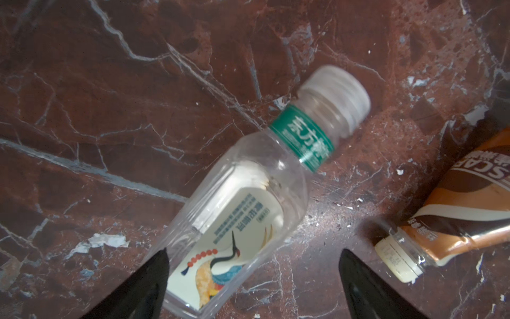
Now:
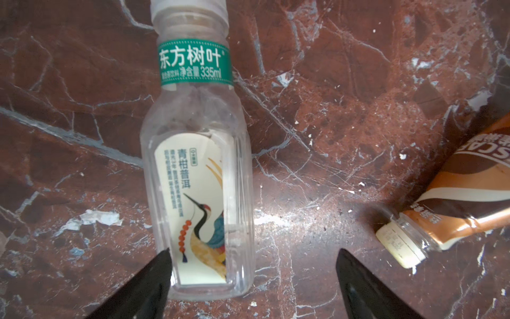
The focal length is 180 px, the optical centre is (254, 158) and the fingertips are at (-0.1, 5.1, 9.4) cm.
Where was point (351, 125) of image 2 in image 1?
[348, 144]
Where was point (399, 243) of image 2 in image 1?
[397, 259]
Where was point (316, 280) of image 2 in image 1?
[317, 292]
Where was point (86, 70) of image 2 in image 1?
[88, 102]
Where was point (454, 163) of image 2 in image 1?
[450, 180]
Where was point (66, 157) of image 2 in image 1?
[73, 185]
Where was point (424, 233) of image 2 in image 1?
[420, 249]
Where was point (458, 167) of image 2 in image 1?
[454, 184]
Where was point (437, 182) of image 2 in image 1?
[433, 199]
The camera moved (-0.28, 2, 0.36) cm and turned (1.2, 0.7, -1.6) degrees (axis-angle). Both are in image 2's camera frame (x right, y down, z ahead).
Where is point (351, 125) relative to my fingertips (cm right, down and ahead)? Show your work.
Match in image 1: (348, 144)
Lens distortion: small
Without the rotation = (348, 144) rotated by (-1.2, -0.7, 1.6) degrees = (345, 150)
Disparity in y = 150 - 125 = 25 px
Pixels from centre = 150 - 158 = -8 px
Depth = (focal length * move down - pixels from centre * move ahead) / disparity = (180 * 2 - (-8) * 0.36) / 25 = (360 - (-2.88)) / 25 = 362.88 / 25 = 14.5 cm
Right of the camera ~ 7.9 cm
Down from the camera ~ -2.5 cm
Offset = (right, down, depth) - fingertips = (7.9, -2.5, 14.5) - (-0.1, 5.1, 9.4) = (8.0, -7.6, 5.1) cm
Would the fingertips close on that exact spot? no
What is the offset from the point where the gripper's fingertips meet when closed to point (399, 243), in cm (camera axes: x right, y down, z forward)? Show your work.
Match in image 1: (397, 259)
Lens distortion: small
Without the rotation = (397, 259) rotated by (-1.2, -0.7, 1.6) degrees = (392, 267)
Disparity in y = 267 - 243 = 24 px
Pixels from centre = 267 - 158 = 109 px
Depth = (focal length * move down - pixels from centre * move ahead) / disparity = (180 * 2 - 109 * 0.36) / 24 = (360 - 39.24) / 24 = 320.76 / 24 = 13.4 cm
Right of the camera ~ 10.9 cm
Down from the camera ~ 5.9 cm
Offset = (right, down, depth) - fingertips = (10.9, 5.9, 13.4) - (-0.1, 5.1, 9.4) = (11.0, 0.8, 4.0) cm
Would the fingertips close on that exact spot? no
